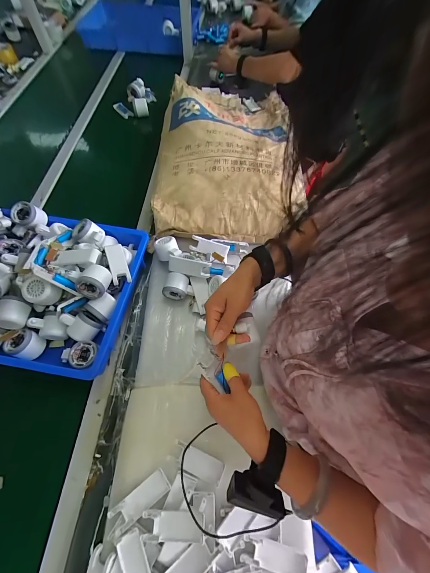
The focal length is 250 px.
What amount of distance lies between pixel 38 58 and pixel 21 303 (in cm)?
128.5

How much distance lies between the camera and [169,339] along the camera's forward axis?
1.911 feet

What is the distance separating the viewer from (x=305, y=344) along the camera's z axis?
1.007ft

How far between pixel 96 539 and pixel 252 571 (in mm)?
262

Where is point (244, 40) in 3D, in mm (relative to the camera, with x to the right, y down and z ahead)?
(148, -1232, 1233)

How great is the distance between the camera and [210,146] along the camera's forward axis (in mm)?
701

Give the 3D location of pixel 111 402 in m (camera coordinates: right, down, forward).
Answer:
(-0.217, 0.244, 0.517)

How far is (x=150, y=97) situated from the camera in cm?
101.5

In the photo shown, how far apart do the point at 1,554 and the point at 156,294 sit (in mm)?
620

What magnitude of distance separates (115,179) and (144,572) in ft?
5.609

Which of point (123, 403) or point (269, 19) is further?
point (269, 19)

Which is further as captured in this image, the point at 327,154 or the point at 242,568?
the point at 327,154

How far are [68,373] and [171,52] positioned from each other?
1447mm

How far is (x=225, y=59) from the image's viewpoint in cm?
110.0

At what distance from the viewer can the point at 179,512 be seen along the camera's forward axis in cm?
41.9

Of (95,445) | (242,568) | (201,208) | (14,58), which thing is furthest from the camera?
(14,58)

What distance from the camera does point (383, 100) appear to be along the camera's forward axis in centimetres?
124.6

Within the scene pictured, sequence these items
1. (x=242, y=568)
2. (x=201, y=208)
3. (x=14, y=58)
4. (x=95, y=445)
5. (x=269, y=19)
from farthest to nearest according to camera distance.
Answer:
1. (x=269, y=19)
2. (x=14, y=58)
3. (x=201, y=208)
4. (x=95, y=445)
5. (x=242, y=568)

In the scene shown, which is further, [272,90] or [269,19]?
[269,19]

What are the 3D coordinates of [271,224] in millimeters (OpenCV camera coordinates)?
(153, -167, 666)

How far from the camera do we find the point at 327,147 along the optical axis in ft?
4.088

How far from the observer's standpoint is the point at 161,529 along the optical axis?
1.341 ft

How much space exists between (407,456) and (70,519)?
547 millimetres
